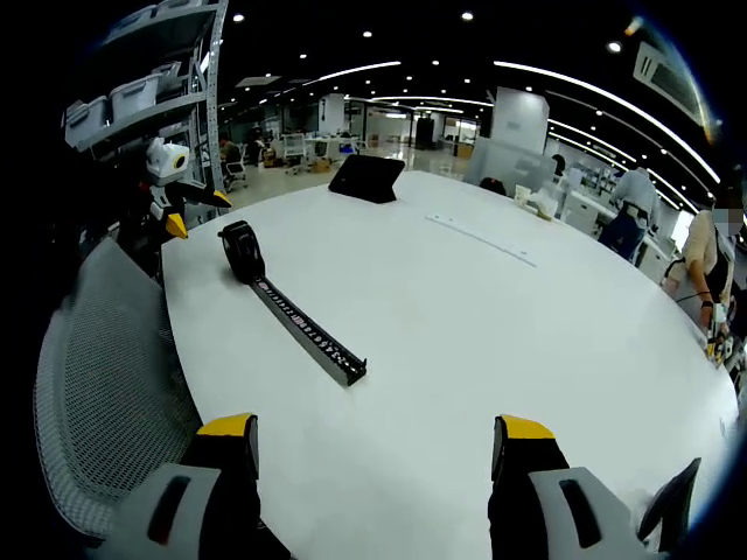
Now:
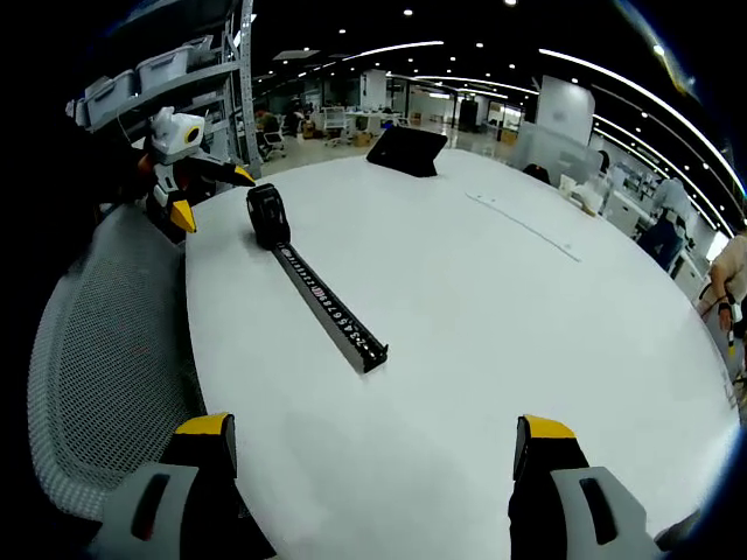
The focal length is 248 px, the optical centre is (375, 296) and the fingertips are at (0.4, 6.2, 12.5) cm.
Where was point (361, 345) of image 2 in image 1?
[342, 363]
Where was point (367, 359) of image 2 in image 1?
[349, 374]
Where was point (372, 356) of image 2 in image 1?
[353, 370]
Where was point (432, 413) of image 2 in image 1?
[413, 416]
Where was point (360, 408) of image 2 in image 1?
[348, 418]
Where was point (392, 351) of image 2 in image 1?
[370, 365]
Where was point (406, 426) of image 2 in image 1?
[391, 429]
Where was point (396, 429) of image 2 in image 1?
[382, 433]
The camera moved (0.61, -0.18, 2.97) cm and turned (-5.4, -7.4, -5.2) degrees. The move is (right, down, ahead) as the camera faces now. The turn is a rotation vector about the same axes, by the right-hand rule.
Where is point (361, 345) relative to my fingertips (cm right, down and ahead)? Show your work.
Same point in image 1: (342, 363)
Lens distortion: small
Corrected for the turn = (342, 363) rotated by (5.4, 7.4, 5.2) degrees = (370, 336)
Parallax in x = 370 - 361 = 9 px, too small to triangulate
Estimated depth ≈ 21.2 cm
Right of the camera = (x - centre x) × depth / focal length = (361 - 375) × 21.2 / 248 = -1.2 cm
Down from the camera = (y - centre y) × depth / focal length = (345 - 296) × 21.2 / 248 = 4.2 cm
From the fingertips = (right, down, depth) - fingertips = (-1.2, 4.2, 21.2) - (0.4, 6.2, 12.5) = (-1.6, -2.0, 8.7) cm
Would closing now pinch that exact spot? no
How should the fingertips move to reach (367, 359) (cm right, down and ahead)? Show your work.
Same point in image 1: (349, 374)
Lens distortion: too large to triangulate
Estimated depth ≈ 20.1 cm
Right of the camera ≈ -0.7 cm
Down from the camera ≈ 5.3 cm
From the fingertips = (right, down, depth) - fingertips = (-0.7, 5.3, 20.1) - (0.4, 6.2, 12.5) = (-1.1, -0.9, 7.6) cm
Would closing now pinch that exact spot? no
